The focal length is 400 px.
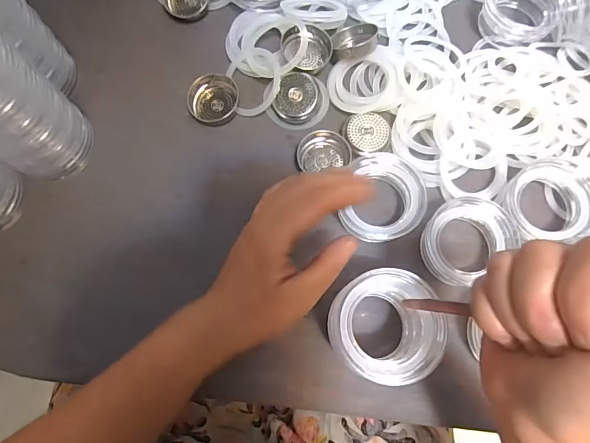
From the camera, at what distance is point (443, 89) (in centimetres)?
35.4

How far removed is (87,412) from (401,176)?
27.2 centimetres

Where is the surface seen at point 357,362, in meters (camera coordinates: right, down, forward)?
(0.039, 0.088, 0.252)

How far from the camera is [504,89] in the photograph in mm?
353

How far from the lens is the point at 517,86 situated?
1.151 ft

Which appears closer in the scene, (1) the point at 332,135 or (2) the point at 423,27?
(1) the point at 332,135

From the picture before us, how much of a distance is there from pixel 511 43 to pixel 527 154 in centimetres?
11.8

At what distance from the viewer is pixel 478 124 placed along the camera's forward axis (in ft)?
1.137

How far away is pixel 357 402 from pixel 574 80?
1.088 ft

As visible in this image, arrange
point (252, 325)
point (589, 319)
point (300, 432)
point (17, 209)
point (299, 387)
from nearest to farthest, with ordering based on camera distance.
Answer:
point (589, 319) < point (252, 325) < point (299, 387) < point (17, 209) < point (300, 432)

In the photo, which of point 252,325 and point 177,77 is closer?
point 252,325

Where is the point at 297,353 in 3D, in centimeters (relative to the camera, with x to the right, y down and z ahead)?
(0.2, 9.8, 29.9)

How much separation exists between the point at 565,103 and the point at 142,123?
1.212 feet

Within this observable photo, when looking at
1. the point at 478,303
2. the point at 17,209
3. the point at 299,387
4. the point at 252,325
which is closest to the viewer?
the point at 478,303

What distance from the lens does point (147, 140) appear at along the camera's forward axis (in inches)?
14.01

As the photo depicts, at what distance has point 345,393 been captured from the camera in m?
0.303

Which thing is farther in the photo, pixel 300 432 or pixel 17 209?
pixel 300 432

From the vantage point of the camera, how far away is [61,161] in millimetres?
329

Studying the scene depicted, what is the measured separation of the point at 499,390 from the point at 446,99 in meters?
0.253

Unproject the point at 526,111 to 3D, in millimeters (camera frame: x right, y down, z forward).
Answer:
(199, -94, 346)

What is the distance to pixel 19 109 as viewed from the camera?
0.906 feet

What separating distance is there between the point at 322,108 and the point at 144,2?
20.5cm

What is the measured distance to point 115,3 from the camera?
39.6cm
